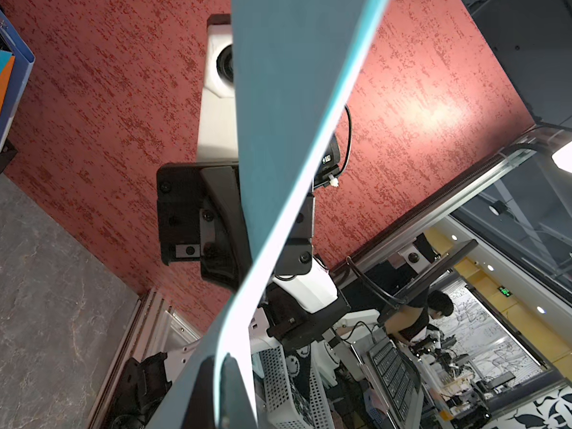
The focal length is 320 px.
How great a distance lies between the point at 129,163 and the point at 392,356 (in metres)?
0.801

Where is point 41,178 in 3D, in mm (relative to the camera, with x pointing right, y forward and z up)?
(-603, 694, 81)

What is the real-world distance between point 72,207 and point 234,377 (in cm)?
83.7

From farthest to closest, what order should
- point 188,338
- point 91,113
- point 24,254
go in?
point 188,338, point 91,113, point 24,254

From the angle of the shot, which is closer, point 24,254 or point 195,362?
point 195,362

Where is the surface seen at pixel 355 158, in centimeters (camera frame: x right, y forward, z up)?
(14.8, 78.1, 12.3)

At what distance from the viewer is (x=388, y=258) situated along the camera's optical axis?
2.838ft

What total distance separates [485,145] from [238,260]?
2.569 ft

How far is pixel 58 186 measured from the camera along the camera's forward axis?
70.7 centimetres

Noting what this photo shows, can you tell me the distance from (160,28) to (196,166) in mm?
582

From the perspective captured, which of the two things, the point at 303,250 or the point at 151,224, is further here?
the point at 151,224

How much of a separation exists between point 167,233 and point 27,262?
58.4cm

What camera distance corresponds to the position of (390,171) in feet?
2.641

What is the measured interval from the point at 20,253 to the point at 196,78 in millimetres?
499

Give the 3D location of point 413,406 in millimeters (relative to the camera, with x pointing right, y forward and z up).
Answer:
(274, 842, -404)

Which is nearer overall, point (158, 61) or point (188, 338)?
point (158, 61)

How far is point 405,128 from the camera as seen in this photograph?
30.17 inches

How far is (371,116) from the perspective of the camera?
2.449ft

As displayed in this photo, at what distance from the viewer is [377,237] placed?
0.872 metres

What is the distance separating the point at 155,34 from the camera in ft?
2.028

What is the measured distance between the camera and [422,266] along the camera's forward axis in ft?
2.767

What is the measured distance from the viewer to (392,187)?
82.2 centimetres

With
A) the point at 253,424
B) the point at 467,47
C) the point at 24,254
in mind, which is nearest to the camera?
the point at 253,424
